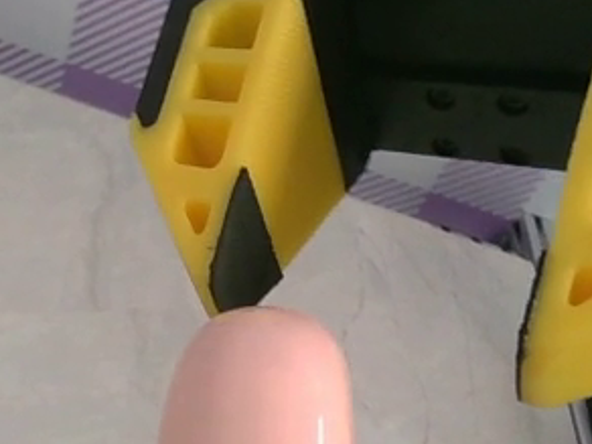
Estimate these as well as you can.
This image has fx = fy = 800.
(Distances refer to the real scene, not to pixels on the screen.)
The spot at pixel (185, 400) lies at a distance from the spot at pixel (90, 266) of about 45 cm.
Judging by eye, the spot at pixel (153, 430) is 43 cm from the camera.
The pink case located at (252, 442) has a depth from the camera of 7 cm.
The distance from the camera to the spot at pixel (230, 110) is 14 cm.
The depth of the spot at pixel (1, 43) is 69 cm.
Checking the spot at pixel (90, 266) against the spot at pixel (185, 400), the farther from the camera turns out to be the spot at pixel (90, 266).
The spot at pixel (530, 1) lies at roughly 16 cm from the camera.
